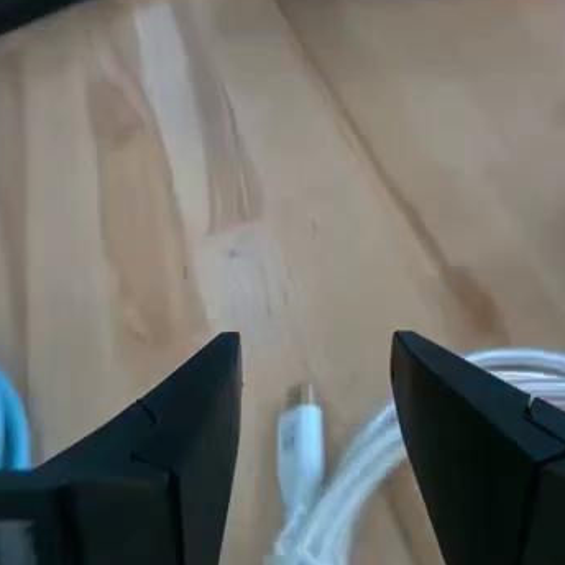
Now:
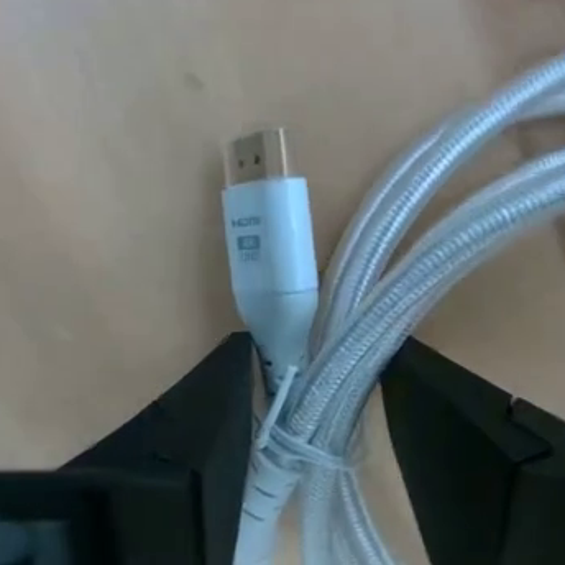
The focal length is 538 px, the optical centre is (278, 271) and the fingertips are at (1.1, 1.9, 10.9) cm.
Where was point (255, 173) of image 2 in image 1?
[296, 404]
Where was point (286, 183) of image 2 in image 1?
[310, 409]
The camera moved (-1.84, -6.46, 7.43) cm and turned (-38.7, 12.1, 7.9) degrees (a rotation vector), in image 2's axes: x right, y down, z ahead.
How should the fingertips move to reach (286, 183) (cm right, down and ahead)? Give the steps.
In image 1: (310, 409)
Lens distortion: small
With the camera's turn undone = (310, 409) rotated by (38.7, -12.1, -7.9) degrees = (182, 30)
Shift in y = 30 - 183 = -153 px
Pixels from centre = 30 - 271 = -241 px
Depth = (focal length × move down - pixels from centre × move ahead) / shift = (538 × (-6.46) - (-241) × 7.43) / (-153) = (-3475.48 - (-1790.63)) / (-153) = -1684.85 / (-153) = 11.0 cm
Right of the camera = (x - centre x) × depth / focal length = (286 - 278) × 11.0 / 538 = 0.2 cm
Down from the camera = (y - centre y) × depth / focal length = (183 - 271) × 11.0 / 538 = -1.8 cm
Offset = (right, down, depth) - fingertips = (0.2, -1.8, 11.0) - (1.1, 1.9, 10.9) = (-0.9, -3.7, 0.1) cm
Between the fingers? no
